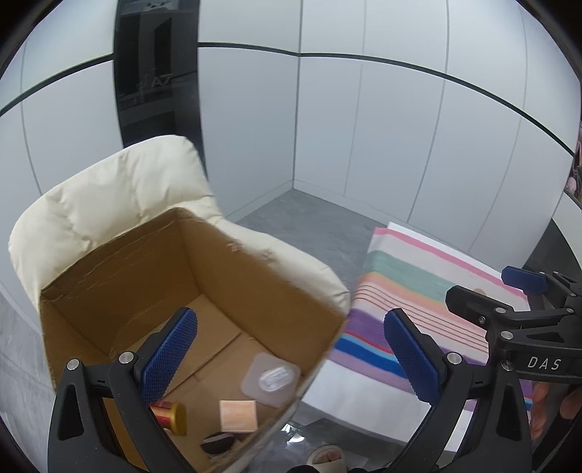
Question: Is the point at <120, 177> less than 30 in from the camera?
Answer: yes

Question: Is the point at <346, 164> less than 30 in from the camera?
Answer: no

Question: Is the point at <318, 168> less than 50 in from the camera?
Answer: no

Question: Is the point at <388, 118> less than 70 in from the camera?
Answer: yes

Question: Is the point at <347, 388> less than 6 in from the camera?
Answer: no

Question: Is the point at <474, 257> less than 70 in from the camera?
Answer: yes

